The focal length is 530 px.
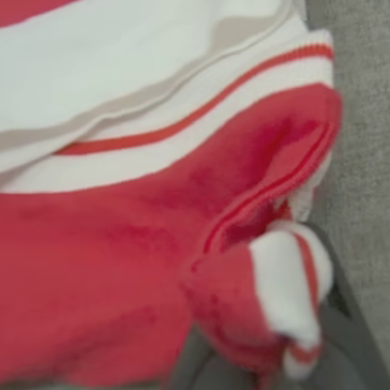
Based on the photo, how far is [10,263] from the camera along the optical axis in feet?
0.434

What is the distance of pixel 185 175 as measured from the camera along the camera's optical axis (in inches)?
4.59

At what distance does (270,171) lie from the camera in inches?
4.13

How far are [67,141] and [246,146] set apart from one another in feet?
0.159

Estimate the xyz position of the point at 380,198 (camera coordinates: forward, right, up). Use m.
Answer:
(0.112, 0.041, -0.001)

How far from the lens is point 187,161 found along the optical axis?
0.385 feet

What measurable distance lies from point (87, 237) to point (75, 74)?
0.042 m

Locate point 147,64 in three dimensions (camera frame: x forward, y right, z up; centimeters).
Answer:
(13.2, -1.1, 3.2)

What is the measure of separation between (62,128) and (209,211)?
0.044 m

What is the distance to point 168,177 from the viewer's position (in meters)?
0.119

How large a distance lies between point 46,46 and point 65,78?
1.5 cm

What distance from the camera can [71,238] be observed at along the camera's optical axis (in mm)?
129

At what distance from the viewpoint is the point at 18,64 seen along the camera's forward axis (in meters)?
0.146

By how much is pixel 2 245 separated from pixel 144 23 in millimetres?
67

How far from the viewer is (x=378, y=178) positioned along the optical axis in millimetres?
114

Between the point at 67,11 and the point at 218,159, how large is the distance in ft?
0.233

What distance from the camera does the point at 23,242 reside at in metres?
0.133

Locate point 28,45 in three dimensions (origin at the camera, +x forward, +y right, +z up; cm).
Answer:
(14.9, -4.5, 4.0)
